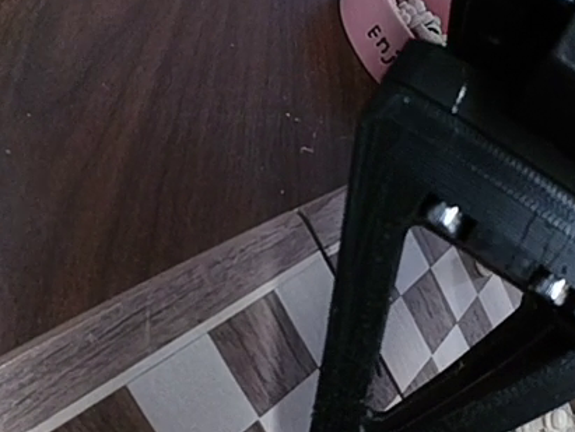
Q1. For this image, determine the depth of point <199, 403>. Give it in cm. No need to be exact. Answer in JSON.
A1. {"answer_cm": 13}

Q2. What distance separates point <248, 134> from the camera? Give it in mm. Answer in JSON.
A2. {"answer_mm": 209}

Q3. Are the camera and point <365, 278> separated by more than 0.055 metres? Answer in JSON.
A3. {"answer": true}

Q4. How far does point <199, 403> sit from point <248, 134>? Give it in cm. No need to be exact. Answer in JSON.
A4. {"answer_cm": 12}

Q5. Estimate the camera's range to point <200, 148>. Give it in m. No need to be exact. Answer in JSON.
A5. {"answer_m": 0.19}

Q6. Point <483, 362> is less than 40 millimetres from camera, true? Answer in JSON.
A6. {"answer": false}

